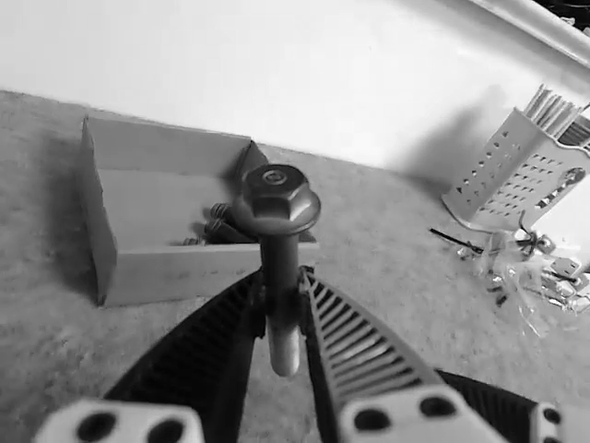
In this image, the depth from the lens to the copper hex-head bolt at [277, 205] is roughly 0.095 m.
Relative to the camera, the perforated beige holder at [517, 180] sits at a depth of 0.560 m.
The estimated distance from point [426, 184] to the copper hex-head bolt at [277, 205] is 0.602 m.
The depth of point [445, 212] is 0.605 m.
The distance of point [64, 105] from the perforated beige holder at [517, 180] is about 0.550 m.
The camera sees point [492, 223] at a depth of 0.613 m.
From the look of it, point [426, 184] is 0.656 m from the camera.
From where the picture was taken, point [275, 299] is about 0.119 m away.
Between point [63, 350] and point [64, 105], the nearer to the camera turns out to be point [63, 350].
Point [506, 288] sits 0.488 m from the camera.
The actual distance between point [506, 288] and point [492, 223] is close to 0.152 m.
